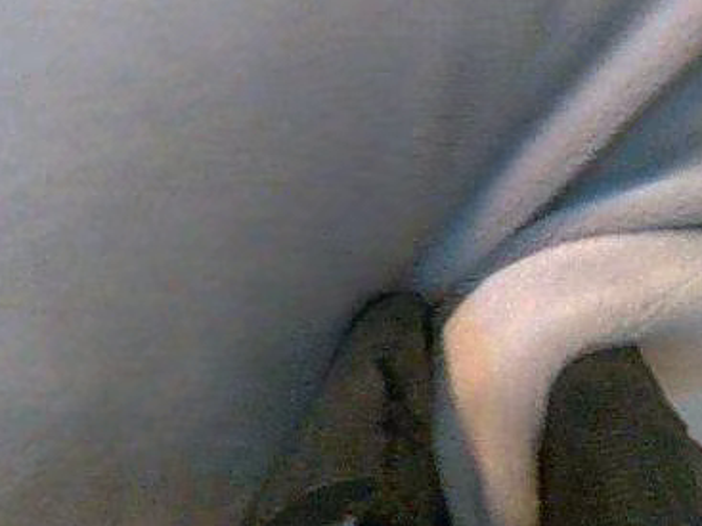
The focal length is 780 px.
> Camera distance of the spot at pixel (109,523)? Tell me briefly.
That's 3.2 inches.
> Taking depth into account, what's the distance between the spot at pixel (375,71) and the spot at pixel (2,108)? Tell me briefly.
Approximately 1.4 inches.
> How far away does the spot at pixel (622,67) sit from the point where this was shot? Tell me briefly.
About 3.1 inches from the camera.
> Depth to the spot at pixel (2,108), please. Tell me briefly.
Maybe 3.0 inches.
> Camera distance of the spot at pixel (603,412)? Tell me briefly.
Approximately 2.7 inches.
